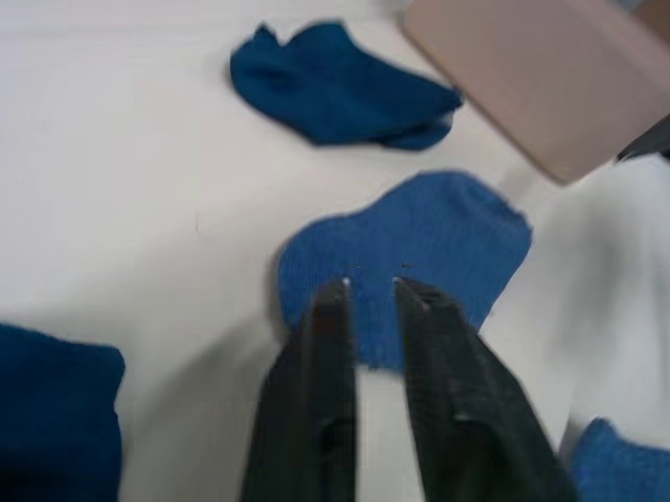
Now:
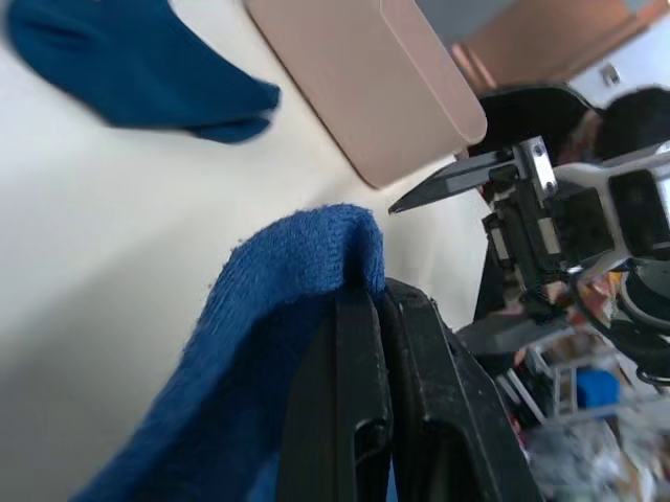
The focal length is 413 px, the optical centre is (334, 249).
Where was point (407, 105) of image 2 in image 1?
[598, 80]
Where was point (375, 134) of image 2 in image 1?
[558, 121]
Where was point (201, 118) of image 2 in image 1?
[390, 128]
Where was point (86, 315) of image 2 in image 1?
hidden
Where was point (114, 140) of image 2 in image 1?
[321, 159]
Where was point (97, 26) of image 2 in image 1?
[294, 63]
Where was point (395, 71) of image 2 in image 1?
[579, 46]
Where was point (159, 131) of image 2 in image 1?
[353, 147]
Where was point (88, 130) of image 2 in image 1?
[299, 152]
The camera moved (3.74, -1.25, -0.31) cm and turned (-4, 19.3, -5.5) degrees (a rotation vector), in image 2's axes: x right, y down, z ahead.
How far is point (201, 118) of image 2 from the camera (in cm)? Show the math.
In image 1: (390, 128)
Lens distortion: small
Corrected for the turn = (390, 128) rotated by (4, -19.3, 5.5) degrees = (263, 94)
Parallax in x = 263 - 201 = 62 px
Pixels from centre = 263 - 334 = -71 px
Depth = (focal length * move right - pixels from centre * move ahead) / parallax = (413 * 3.74 - (-71) * (-0.31)) / 62 = (1544.62 - 22.01) / 62 = 1522.61 / 62 = 24.6 cm
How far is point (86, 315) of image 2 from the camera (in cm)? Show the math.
In image 1: hidden, so can't triangulate
Depth by eye ~ 15.8 cm
